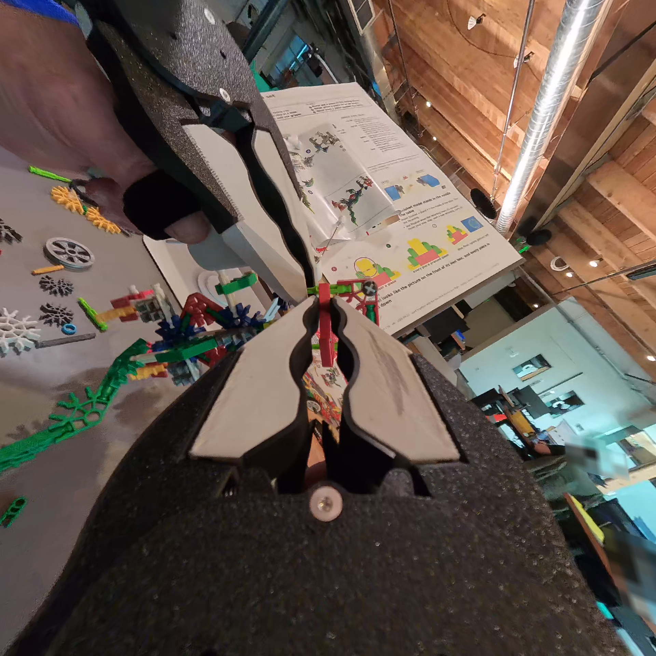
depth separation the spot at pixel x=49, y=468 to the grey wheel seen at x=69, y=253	10 centimeters
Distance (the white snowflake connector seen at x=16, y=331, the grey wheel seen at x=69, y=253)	12 centimeters
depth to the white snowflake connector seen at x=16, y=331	21 centimeters
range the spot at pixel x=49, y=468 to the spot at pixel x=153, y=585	22 centimeters
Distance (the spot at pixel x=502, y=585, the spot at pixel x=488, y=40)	575 centimeters
